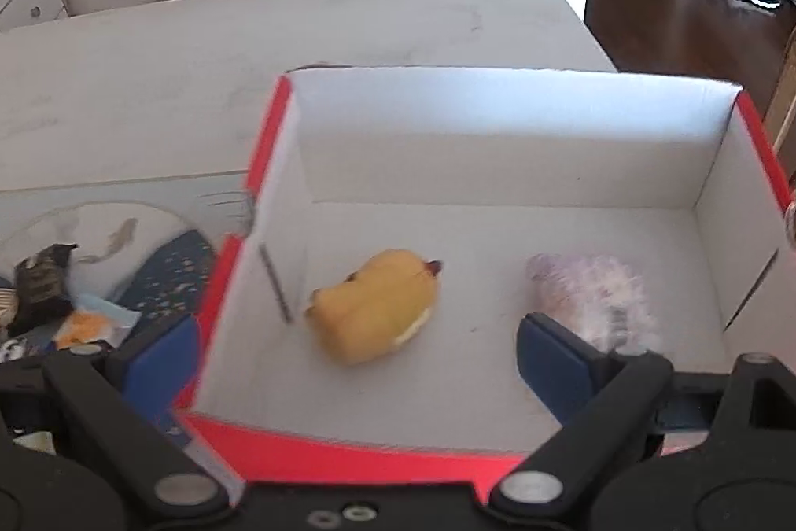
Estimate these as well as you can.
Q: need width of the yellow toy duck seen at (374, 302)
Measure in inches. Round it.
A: 2
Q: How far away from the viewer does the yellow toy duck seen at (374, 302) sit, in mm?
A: 301
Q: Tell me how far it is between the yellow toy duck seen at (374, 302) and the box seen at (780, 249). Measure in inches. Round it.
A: 9
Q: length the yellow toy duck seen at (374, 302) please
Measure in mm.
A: 79
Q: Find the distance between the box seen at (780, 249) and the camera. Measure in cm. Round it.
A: 24
